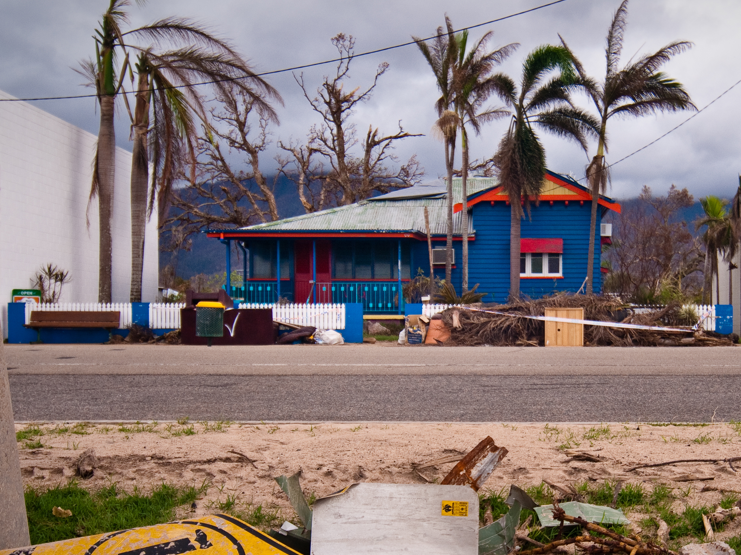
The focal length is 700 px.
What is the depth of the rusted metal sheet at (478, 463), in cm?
320.3
